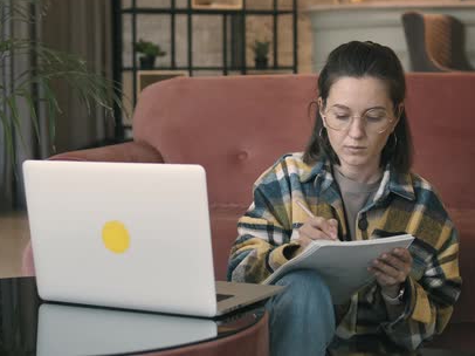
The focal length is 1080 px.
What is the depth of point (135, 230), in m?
1.554
